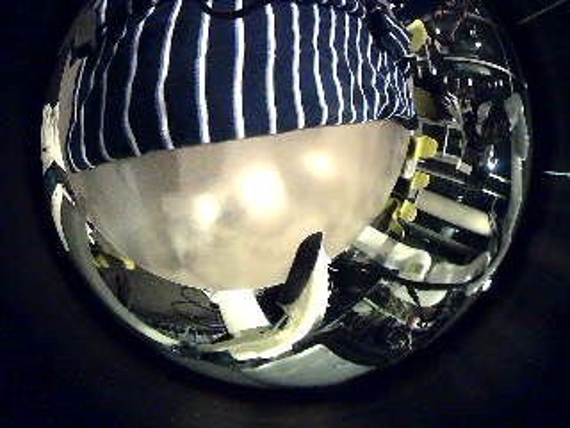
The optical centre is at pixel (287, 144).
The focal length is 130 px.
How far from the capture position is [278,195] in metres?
0.146

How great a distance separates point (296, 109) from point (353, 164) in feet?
0.485

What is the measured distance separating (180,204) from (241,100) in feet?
0.354

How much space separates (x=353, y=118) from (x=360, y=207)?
0.724 feet

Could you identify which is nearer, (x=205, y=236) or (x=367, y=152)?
(x=205, y=236)

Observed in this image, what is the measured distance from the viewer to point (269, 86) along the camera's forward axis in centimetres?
11.1

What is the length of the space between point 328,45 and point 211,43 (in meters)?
0.131

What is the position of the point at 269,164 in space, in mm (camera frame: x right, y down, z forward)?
(-17, 20, 133)

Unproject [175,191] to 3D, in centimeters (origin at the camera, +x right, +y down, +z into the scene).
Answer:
(-9.8, 4.1, 9.2)

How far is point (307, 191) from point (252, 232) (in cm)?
8.5

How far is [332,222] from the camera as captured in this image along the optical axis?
8.49 inches

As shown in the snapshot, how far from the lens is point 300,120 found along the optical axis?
12.8 cm

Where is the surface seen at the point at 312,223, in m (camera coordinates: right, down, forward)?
(0.039, 0.123, 0.188)

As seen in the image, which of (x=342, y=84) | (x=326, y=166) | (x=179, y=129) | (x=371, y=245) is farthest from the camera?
(x=371, y=245)

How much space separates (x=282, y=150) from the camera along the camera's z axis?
13.7 centimetres

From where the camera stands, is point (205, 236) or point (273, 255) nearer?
point (205, 236)

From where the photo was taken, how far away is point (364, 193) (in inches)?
10.11

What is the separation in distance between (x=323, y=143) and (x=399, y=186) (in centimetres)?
339.5

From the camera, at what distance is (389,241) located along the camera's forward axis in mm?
308

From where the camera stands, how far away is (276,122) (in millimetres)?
118

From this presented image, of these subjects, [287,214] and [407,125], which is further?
[407,125]

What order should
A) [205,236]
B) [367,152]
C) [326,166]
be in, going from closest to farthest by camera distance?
[205,236], [326,166], [367,152]

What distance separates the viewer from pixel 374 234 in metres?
0.354
